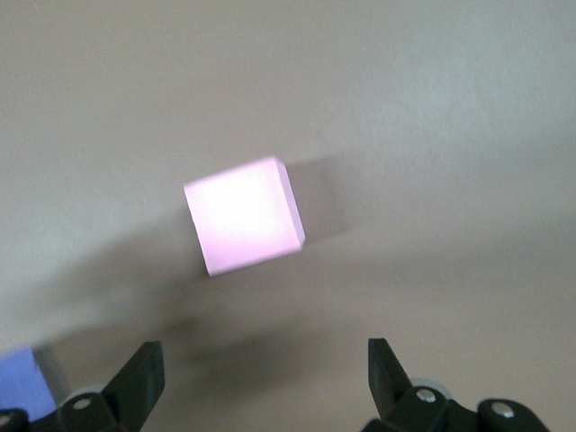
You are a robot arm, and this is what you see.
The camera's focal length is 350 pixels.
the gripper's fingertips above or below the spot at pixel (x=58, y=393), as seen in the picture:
Above.
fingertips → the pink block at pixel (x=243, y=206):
84 millimeters.
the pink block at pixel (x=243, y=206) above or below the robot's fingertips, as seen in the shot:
Above.
